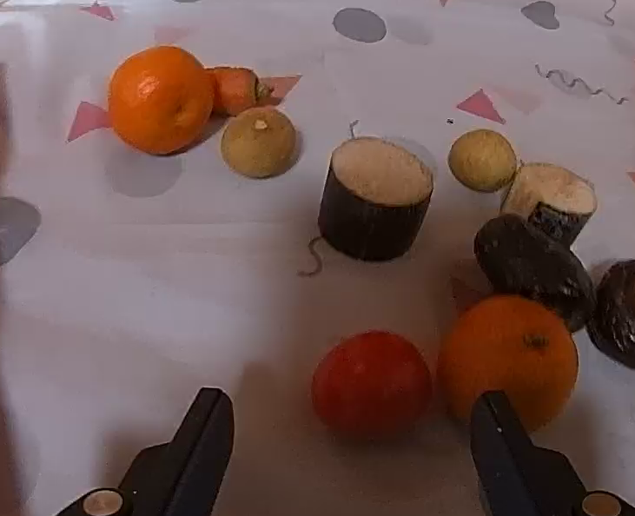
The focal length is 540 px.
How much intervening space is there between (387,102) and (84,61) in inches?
5.75

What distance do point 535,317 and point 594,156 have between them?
0.150m

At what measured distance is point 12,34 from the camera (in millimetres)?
221

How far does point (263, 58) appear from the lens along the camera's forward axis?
0.248m

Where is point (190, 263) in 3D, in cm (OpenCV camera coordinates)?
(-4.0, 0.2, 16.6)

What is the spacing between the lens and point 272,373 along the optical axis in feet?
0.482

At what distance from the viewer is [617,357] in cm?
15.7

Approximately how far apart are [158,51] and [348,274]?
0.345 ft

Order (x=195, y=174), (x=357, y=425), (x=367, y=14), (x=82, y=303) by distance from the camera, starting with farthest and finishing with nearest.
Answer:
1. (x=367, y=14)
2. (x=195, y=174)
3. (x=82, y=303)
4. (x=357, y=425)

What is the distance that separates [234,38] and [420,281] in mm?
163

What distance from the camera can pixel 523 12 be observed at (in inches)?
12.38

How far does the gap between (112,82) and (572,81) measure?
25.4cm

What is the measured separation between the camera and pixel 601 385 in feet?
0.510

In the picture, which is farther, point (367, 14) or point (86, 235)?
point (367, 14)

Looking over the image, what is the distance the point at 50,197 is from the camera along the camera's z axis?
0.571ft

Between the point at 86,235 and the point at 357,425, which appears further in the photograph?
the point at 86,235

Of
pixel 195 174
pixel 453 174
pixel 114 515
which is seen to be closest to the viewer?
pixel 114 515

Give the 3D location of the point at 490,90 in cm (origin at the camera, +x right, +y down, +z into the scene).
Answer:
(9.0, -8.8, 26.0)

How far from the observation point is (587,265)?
190 millimetres

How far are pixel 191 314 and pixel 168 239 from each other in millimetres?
30

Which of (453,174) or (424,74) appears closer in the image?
(453,174)

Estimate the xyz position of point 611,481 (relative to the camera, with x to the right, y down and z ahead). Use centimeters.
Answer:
(8.8, 6.8, 13.4)

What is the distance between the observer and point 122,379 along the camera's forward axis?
0.138 m
